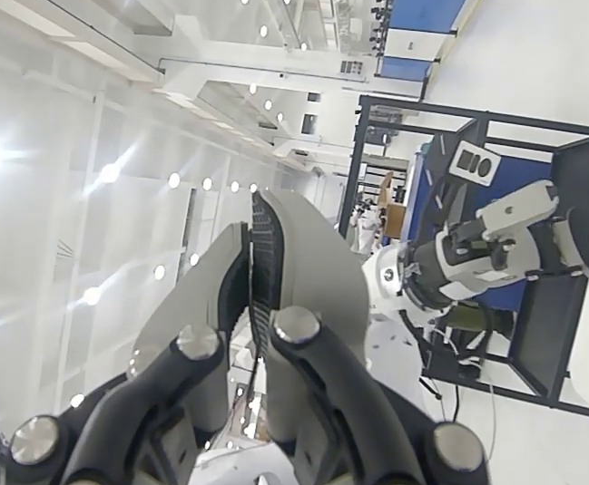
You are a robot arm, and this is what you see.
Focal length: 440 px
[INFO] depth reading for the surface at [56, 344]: 14.4 feet
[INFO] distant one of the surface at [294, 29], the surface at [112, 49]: The surface at [294, 29]
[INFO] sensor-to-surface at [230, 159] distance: 23.2 feet
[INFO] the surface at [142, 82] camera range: 15.6 feet
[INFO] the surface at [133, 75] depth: 14.5 feet
